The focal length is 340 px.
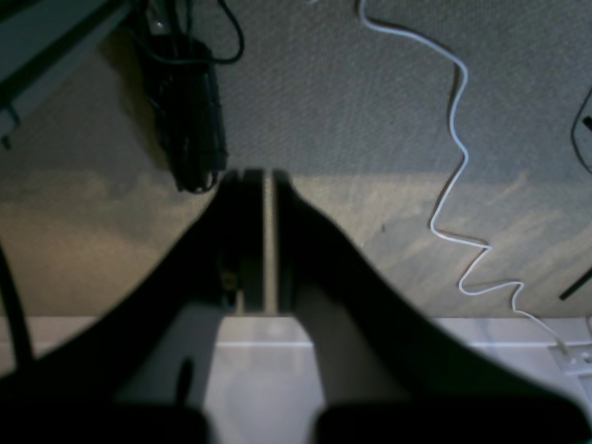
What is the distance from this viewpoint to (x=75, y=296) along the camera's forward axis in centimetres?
103.3

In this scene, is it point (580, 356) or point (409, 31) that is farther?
point (580, 356)

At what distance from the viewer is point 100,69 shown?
564mm

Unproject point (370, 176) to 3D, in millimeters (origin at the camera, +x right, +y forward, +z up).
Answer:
(169, 801, 105)

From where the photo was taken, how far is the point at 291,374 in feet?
4.00

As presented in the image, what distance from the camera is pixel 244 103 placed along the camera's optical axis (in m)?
0.64

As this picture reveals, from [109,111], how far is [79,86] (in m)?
0.06

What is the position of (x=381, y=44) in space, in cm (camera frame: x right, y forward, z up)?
(14.4, 59.2, 30.4)

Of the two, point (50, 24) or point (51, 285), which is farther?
point (51, 285)

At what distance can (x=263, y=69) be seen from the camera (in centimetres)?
59.4

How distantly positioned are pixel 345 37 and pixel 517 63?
0.33 m

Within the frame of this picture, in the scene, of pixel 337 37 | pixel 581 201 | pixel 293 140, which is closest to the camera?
pixel 337 37

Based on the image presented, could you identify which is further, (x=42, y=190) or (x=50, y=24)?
(x=42, y=190)

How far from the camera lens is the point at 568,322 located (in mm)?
1448

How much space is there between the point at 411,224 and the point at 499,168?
0.767 feet

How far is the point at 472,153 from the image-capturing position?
2.574ft

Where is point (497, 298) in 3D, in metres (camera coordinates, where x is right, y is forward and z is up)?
(0.718, 1.274, -0.276)

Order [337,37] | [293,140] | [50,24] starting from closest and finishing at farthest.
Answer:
[50,24]
[337,37]
[293,140]

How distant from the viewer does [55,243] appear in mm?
856

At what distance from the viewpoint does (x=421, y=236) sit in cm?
97.1

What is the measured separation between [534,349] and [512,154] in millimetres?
974

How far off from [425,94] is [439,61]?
0.201 feet

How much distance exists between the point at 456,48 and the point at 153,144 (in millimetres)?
593
